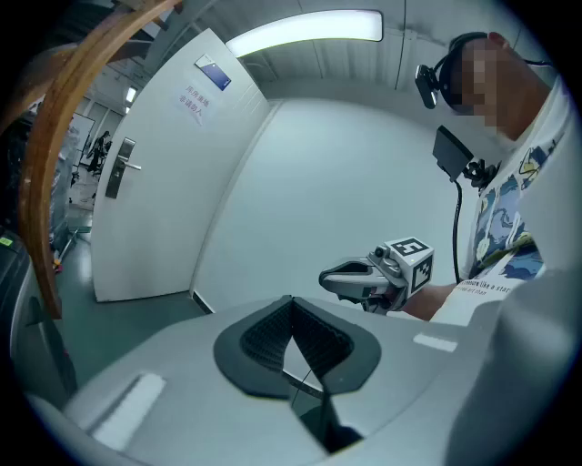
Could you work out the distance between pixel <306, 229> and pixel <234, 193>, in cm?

65.6 centimeters or so.

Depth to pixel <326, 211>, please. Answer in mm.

Somewhere near 852 millimeters.

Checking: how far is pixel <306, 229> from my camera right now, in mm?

The depth is 878 millimeters.

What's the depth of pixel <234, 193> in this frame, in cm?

Looks like 104.6 centimeters.

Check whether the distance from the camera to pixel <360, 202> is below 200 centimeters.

yep

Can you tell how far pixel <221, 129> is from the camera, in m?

It's roughly 0.786 meters from the lens.

